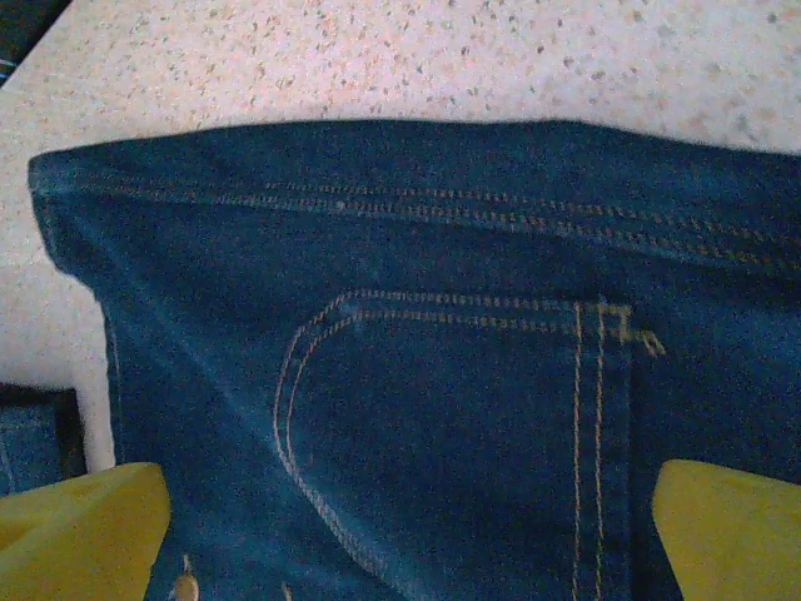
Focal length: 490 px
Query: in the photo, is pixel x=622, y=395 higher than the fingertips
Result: Yes
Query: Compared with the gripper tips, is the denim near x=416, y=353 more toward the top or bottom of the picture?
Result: Top
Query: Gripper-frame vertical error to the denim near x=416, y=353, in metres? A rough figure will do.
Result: down by 0.02
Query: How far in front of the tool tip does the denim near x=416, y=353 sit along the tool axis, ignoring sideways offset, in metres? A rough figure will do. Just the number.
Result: 0.08
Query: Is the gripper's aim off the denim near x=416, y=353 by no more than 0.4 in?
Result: No
